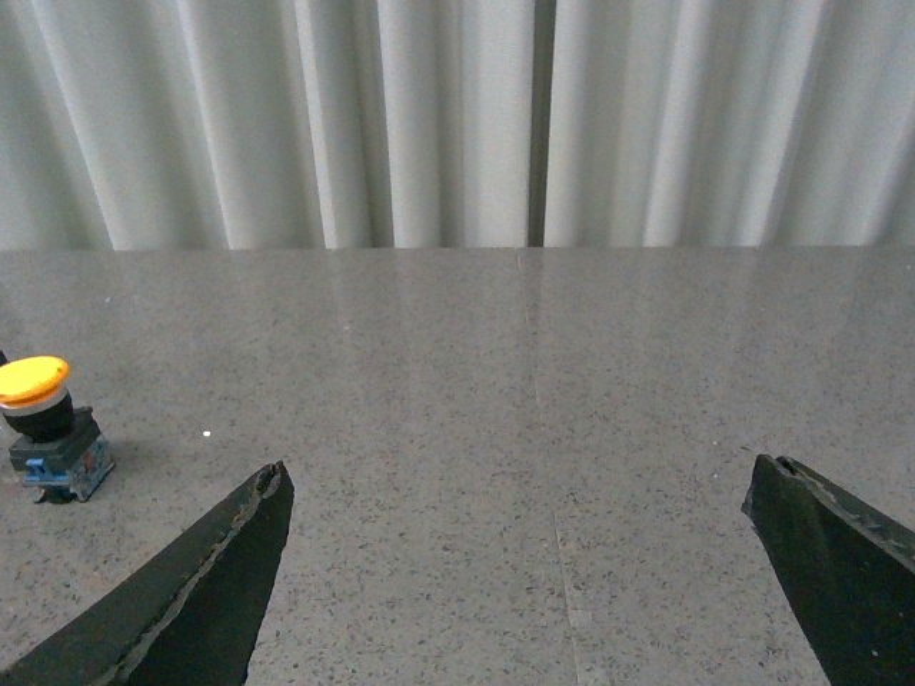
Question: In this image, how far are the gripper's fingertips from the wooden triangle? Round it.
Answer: I can't answer that: there isn't a wooden triangle in the photo.

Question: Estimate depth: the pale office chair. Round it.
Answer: I don't see a pale office chair.

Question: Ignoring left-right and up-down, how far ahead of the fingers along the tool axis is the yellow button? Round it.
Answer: About 16 cm

